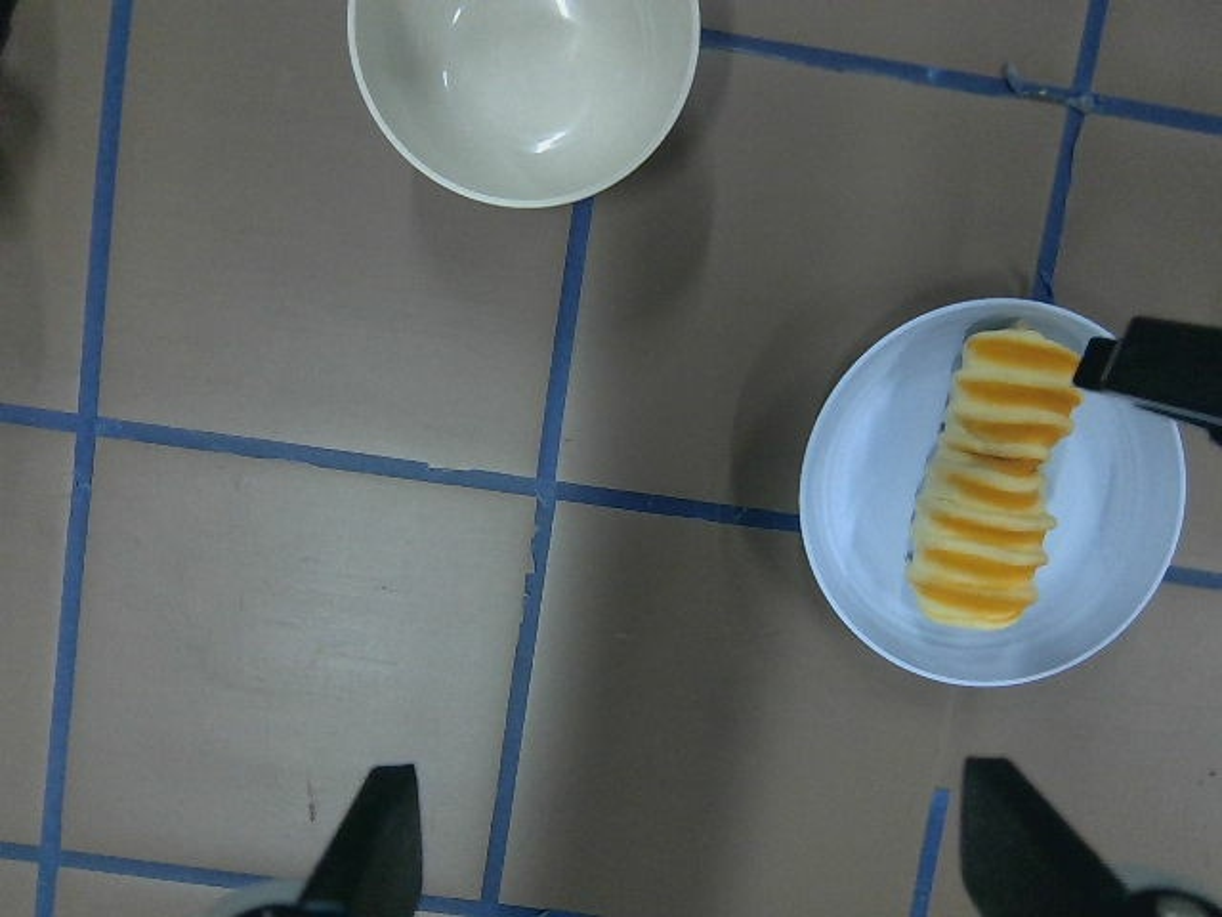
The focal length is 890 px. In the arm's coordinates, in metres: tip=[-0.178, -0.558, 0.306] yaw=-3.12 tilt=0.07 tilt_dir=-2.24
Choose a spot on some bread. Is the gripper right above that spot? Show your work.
Bread: at (982, 520)
Going straight down, the gripper lands at: (618, 533)
Offset right in the image ≈ 0.177 m
Offset up in the image ≈ 0.009 m
Image right, in the arm's axes = (cos(yaw), sin(yaw)) = (cos(-3.12), sin(-3.12)) = (-1.000, -0.022)
Image up, in the arm's axes = (-sin(yaw), cos(yaw)) = (0.022, -1.000)
Move = offset right × image right + offset up × image up = 0.177 × (-1.000, -0.022) + 0.009 × (0.022, -1.000) = (-0.177, -0.013) m
Goal = tip + move = (-0.178, -0.558) + (-0.177, -0.013) = (-0.355, -0.571) m
Distance to move = √((-0.177)² + (-0.013)²) = 0.177 m
Lined up (within 0.02 m)? 0.177 ≥ 0.02, so no
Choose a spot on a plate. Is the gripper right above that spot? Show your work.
Plate: at (1117, 486)
Going straight down, the gripper lands at: (618, 533)
Offset right in the image ≈ 0.267 m
Offset up in the image ≈ 0.020 m
Image right, in the arm's axes = (cos(yaw), sin(yaw)) = (cos(-3.12), sin(-3.12)) = (-1.000, -0.022)
Image up, in the arm's axes = (-sin(yaw), cos(yaw)) = (0.022, -1.000)
Move = offset right × image right + offset up × image up = 0.267 × (-1.000, -0.022) + 0.020 × (0.022, -1.000) = (-0.267, -0.026) m
Goal = tip + move = (-0.178, -0.558) + (-0.267, -0.026) = (-0.445, -0.584) m
Distance to move = √((-0.267)² + (-0.026)²) = 0.268 m
Lined up (within 0.02 m)? 0.268 ≥ 0.02, so no
